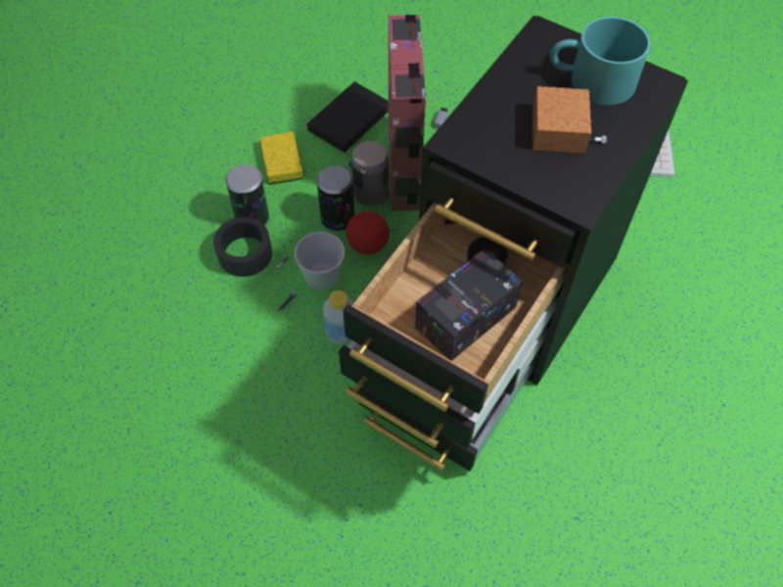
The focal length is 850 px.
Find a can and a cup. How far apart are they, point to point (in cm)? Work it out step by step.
Can: pixel (336, 197), depth ≈ 152.9 cm
Cup: pixel (320, 258), depth ≈ 157.3 cm
Gap across the image ≈ 11.4 cm
Depth gap = 157.3 − 152.9 = 4.4 cm
Distance = √(gap across the image² + depth gap²) = √(11.4² + 4.4²) = 12.2 cm
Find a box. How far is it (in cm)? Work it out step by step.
Location: (467, 304)
Edge pixels: (426, 338), (508, 269)
Span in the image = √((508 − 426)² + (338 − 269)²) = 107 px
Real span ≈ 14.5 cm
Distance from the camera = focal length × real span ÷ span in the image = 850 × 14.5 ÷ 107 = 115.2 cm
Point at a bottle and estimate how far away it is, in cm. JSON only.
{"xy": [336, 317], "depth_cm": 142.4}
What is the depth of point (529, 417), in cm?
142.2
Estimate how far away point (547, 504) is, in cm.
134.3
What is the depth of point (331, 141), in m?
1.73
